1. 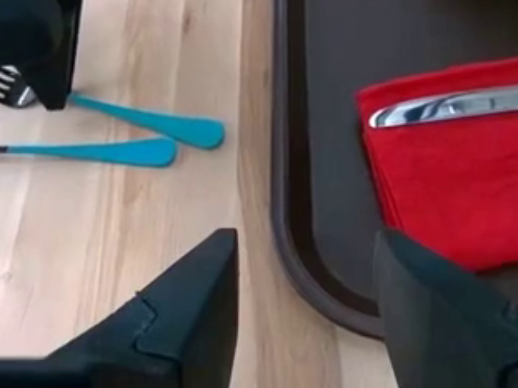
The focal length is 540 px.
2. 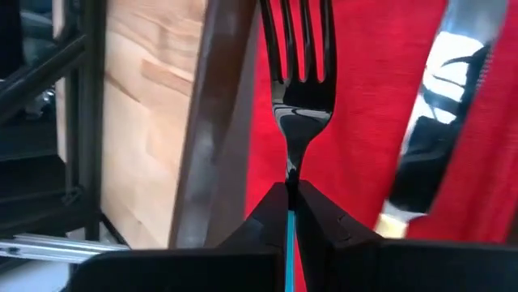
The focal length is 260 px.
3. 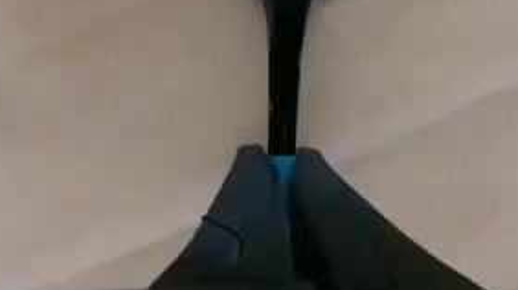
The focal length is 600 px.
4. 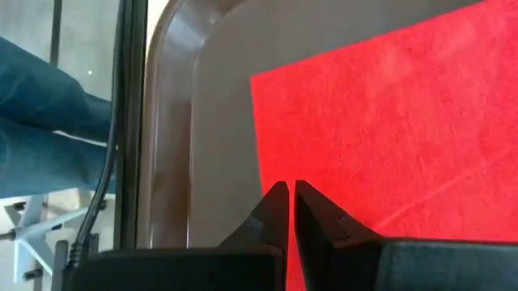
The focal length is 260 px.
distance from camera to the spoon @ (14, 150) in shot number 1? roughly 0.349 m
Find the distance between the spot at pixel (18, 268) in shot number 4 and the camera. roughly 1.088 m
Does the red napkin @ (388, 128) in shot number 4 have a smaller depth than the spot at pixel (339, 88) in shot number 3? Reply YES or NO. NO
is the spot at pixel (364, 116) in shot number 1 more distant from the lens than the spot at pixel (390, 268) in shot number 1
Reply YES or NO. YES
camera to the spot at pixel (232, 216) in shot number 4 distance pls roughly 0.146 m
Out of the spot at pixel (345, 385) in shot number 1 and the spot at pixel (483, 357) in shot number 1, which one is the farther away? the spot at pixel (345, 385) in shot number 1
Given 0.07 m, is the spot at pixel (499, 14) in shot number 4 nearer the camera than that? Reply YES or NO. NO
